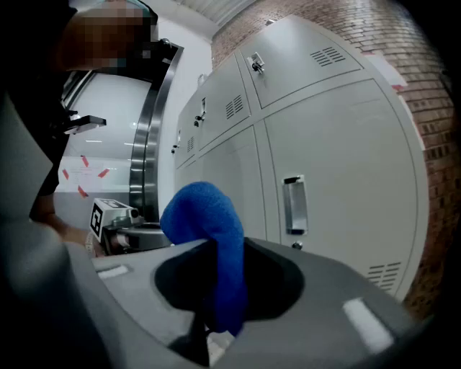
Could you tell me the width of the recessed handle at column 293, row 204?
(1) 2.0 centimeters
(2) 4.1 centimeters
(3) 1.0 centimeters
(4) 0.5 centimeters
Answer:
2
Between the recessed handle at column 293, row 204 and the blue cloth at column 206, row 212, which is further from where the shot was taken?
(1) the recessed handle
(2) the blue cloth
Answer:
1
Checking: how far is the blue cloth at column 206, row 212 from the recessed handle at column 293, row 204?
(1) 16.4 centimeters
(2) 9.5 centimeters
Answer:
1
